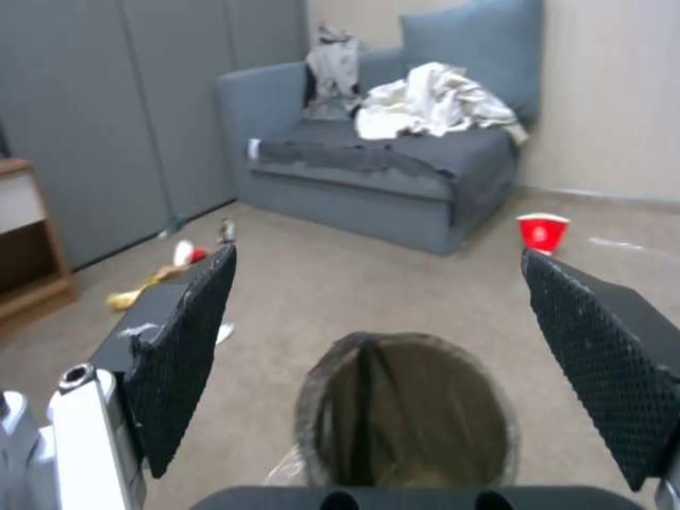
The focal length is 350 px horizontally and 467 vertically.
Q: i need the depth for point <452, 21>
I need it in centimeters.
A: About 152.6 cm.
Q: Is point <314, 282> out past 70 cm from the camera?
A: Yep.
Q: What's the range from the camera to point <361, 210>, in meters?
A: About 1.462 m.
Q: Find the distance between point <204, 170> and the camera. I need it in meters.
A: About 1.975 m.
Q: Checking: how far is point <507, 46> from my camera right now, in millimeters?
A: About 1433 mm.
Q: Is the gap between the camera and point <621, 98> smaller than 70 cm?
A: Nope.
